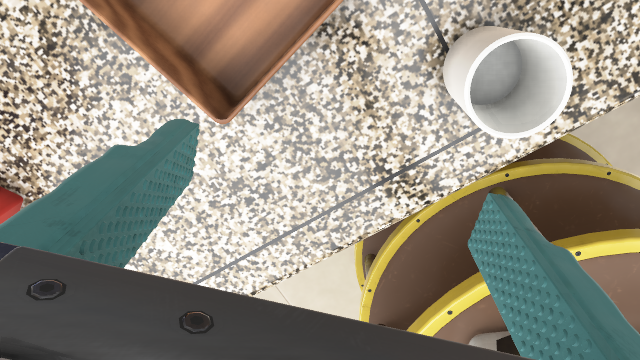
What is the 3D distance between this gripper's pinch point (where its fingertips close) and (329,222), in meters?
0.31

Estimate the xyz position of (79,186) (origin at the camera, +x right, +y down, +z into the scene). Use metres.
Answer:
(-0.057, 0.002, 0.115)

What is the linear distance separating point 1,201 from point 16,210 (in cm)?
2.0

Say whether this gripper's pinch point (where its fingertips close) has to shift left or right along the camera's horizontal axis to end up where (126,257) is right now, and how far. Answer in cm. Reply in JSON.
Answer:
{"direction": "left", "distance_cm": 5.8}

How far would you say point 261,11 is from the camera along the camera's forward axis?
414 millimetres

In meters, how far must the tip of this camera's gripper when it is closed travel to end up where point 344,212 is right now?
0.30

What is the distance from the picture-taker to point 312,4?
0.41 metres

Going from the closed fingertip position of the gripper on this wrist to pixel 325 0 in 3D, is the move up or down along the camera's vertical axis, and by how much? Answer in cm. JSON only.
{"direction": "up", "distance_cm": 15.4}

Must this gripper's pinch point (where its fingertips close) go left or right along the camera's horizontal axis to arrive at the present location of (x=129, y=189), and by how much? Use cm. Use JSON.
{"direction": "left", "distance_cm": 5.4}

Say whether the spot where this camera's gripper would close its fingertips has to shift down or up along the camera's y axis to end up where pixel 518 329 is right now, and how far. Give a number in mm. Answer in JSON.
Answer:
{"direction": "down", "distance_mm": 40}

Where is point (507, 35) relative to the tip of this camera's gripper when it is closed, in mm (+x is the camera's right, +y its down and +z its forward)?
(123, -102, 149)

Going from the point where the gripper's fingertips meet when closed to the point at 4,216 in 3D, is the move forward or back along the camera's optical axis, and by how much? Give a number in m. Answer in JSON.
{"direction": "forward", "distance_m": 0.280}

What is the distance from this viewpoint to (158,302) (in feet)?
0.23

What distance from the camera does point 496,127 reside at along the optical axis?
370 millimetres

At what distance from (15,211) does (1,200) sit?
2.0cm

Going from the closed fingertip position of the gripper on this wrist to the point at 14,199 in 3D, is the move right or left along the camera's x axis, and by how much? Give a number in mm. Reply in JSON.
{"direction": "left", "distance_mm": 311}

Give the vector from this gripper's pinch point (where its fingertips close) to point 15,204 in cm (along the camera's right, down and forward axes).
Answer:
(-30.8, 2.2, 29.2)

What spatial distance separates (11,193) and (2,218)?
0.105ft

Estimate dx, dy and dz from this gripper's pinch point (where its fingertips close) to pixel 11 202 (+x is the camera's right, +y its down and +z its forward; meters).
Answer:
(-0.310, 0.020, 0.289)

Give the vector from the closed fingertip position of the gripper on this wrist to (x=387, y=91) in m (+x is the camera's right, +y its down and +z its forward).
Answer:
(0.054, -0.083, 0.255)
